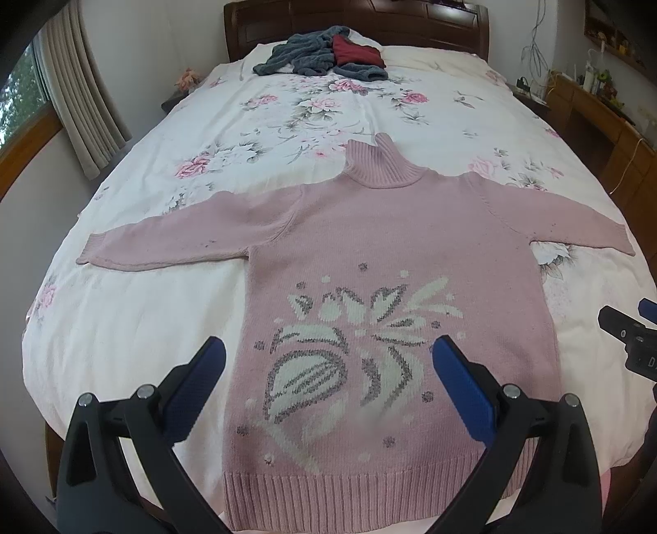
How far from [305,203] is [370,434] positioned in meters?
0.355

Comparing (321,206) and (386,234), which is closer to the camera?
(386,234)

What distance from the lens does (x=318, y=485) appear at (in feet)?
0.594

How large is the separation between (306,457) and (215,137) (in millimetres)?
747

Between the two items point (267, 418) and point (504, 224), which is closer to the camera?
point (267, 418)

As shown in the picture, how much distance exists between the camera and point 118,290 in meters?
0.321

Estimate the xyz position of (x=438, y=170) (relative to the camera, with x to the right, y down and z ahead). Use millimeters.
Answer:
(225, -205, 454)

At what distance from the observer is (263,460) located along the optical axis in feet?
0.635

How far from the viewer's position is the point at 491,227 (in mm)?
350

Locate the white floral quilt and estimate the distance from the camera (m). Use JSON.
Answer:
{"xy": [287, 115], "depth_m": 0.629}

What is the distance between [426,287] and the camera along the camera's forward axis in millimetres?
307

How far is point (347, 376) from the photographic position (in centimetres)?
24.7

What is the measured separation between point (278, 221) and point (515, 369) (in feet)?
1.325

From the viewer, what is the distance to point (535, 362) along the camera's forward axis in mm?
224

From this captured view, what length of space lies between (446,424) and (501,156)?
1.898 ft

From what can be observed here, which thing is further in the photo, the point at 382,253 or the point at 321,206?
the point at 321,206

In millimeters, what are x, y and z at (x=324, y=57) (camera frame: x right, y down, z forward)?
(-24, -959, 833)

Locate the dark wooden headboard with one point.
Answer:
(431, 24)

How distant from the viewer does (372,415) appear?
8.80 inches
